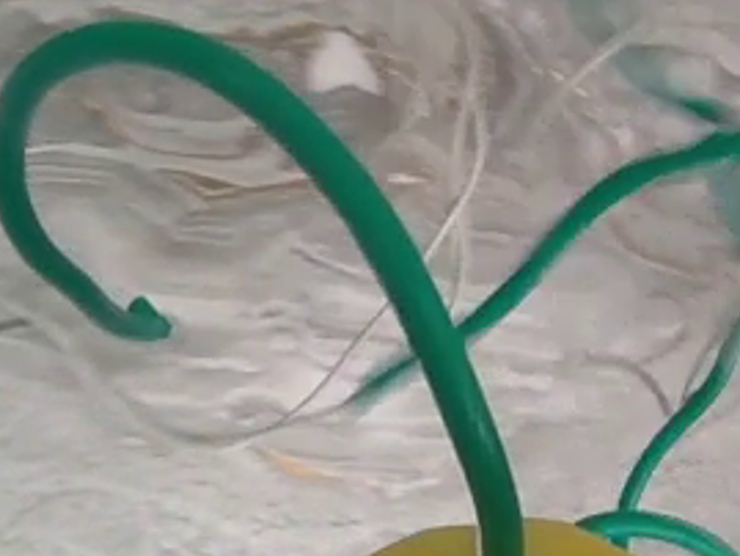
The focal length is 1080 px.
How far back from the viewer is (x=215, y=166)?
29.2cm

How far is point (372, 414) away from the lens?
0.315 meters

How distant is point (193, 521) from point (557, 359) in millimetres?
121

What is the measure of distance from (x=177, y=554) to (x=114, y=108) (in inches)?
4.57

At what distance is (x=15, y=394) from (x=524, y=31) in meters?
0.180

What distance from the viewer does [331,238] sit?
30.7 cm

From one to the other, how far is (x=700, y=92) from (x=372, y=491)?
0.176 m

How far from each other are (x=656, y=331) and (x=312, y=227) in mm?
128

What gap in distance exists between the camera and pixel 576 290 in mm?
344

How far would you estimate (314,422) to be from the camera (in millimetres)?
307

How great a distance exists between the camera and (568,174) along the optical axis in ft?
1.119

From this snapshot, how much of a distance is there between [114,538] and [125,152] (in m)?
0.097

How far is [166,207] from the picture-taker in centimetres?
28.7

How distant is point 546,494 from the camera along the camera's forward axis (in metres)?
0.341

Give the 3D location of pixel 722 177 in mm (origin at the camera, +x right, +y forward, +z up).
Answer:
(124, 370, 35)

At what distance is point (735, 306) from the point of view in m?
0.374

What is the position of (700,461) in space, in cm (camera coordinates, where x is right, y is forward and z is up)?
(11.4, 36.9, -6.3)

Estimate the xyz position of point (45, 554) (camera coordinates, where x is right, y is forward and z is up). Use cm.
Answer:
(-7.8, 27.8, -6.7)
